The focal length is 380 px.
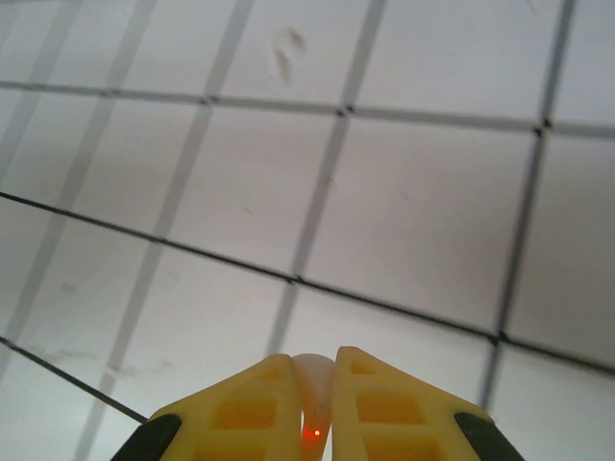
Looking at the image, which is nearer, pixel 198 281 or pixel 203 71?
pixel 198 281

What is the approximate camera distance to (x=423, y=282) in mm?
180

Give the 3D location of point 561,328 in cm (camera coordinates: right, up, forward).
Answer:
(10.5, -3.9, 15.6)

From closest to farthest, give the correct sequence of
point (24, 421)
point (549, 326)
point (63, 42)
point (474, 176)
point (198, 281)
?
point (549, 326) < point (474, 176) < point (198, 281) < point (24, 421) < point (63, 42)

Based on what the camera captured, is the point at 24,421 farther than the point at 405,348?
Yes

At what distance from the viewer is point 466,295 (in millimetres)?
172

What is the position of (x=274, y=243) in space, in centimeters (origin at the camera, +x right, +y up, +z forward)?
(-1.8, -0.5, 21.4)

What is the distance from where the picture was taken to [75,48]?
33.6 centimetres

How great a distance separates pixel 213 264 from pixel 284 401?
166 millimetres

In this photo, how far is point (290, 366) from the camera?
0.08 metres

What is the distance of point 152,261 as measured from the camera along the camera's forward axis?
0.796 feet

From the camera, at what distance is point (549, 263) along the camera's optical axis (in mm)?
163

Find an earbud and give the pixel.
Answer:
[309,376]

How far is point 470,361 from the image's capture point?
16.5cm

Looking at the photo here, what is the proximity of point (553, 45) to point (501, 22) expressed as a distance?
1.16 inches

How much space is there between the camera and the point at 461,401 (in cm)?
6.6

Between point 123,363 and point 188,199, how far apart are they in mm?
109

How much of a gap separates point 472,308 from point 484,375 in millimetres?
28
